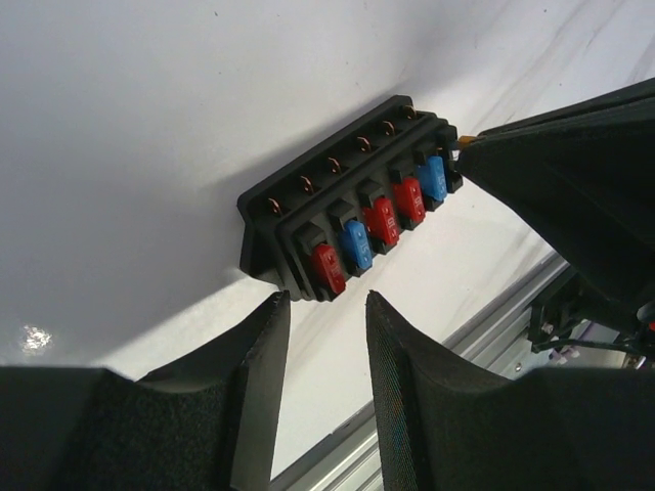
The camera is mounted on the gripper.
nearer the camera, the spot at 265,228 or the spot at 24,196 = The spot at 24,196.
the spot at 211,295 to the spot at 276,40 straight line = 3.7 inches.
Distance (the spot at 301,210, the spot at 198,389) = 3.5 inches.
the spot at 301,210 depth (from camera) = 5.5 inches.
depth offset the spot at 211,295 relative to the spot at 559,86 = -5.2 inches.
